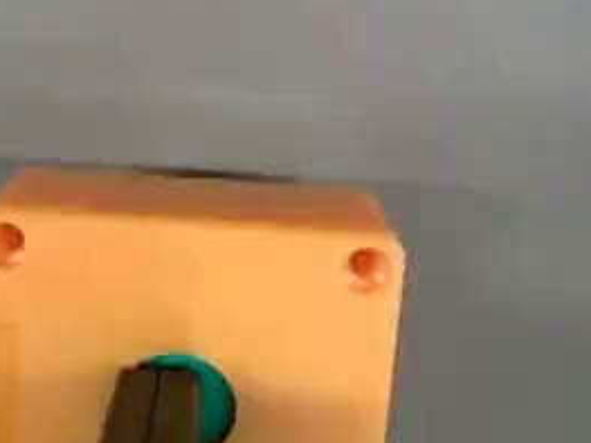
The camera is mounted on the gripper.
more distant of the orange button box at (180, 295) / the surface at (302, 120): The surface at (302, 120).
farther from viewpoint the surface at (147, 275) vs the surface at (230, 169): The surface at (230, 169).
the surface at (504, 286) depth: 9.6 inches.
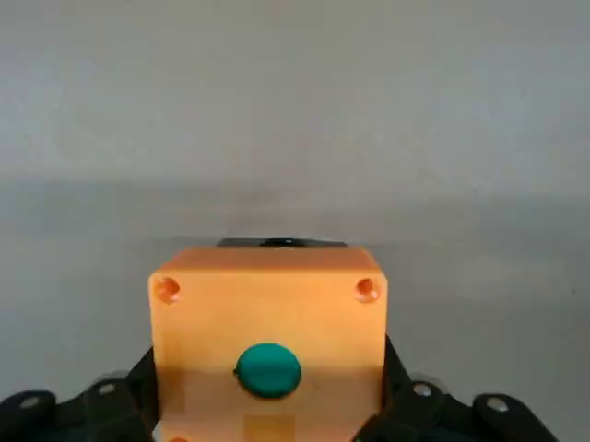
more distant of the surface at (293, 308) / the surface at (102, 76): The surface at (102, 76).
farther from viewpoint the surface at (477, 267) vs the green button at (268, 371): The surface at (477, 267).
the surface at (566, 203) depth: 7.5 inches.
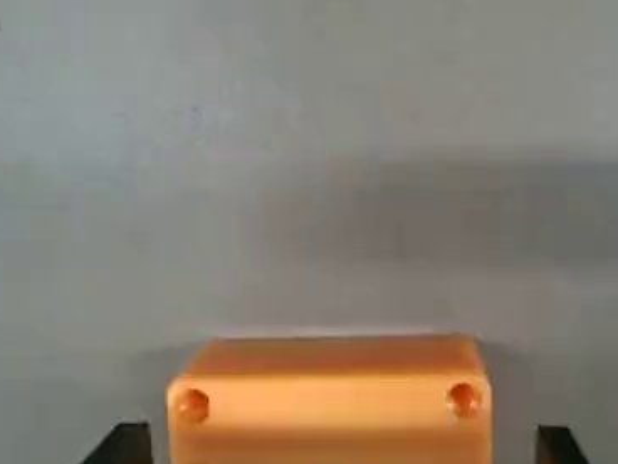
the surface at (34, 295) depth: 7.6 inches.
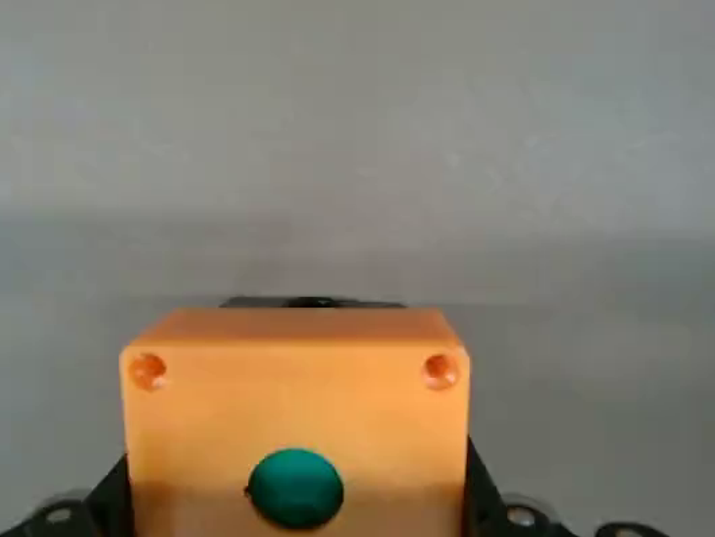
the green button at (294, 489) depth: 4.6 inches.
